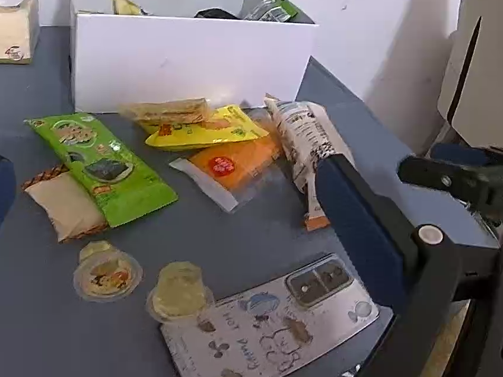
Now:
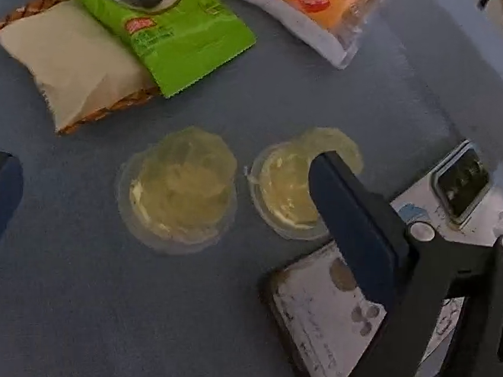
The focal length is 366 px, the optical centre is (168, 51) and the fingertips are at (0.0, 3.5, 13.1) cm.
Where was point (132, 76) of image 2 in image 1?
[97, 217]
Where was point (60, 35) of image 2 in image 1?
[61, 193]
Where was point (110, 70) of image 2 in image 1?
[85, 213]
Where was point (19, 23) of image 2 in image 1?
[40, 184]
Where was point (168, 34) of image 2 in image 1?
[117, 195]
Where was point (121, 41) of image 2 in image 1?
[92, 197]
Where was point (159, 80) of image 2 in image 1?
[109, 220]
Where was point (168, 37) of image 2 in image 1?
[116, 197]
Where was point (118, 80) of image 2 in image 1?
[90, 219]
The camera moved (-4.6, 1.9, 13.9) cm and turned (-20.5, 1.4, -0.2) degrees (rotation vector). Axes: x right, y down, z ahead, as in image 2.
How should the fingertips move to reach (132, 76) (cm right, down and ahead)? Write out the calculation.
In image 1: (97, 217)
Lens distortion: too large to triangulate
Estimated depth ≈ 14.1 cm
Right of the camera = (x − centre x) × depth / focal length = (132 − 168) × 14.1 / 366 = -1.4 cm
Down from the camera = (y − centre y) × depth / focal length = (76 − 51) × 14.1 / 366 = 1.0 cm
From the fingertips = (right, down, depth) − fingertips = (-1.4, 1.0, 14.1) − (0.0, 3.5, 13.1) = (-1.4, -2.5, 1.0) cm
Would the fingertips close on that exact spot? no
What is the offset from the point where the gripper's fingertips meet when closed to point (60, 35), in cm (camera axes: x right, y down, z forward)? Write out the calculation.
In image 1: (61, 193)
Lens distortion: too large to triangulate
Estimated depth ≈ 15.2 cm
Right of the camera = (x − centre x) × depth / focal length = (60 − 168) × 15.2 / 366 = -4.5 cm
Down from the camera = (y − centre y) × depth / focal length = (35 − 51) × 15.2 / 366 = -0.7 cm
From the fingertips = (right, down, depth) − fingertips = (-4.5, -0.7, 15.2) − (0.0, 3.5, 13.1) = (-4.5, -4.2, 2.1) cm
Would the fingertips close on that exact spot? no
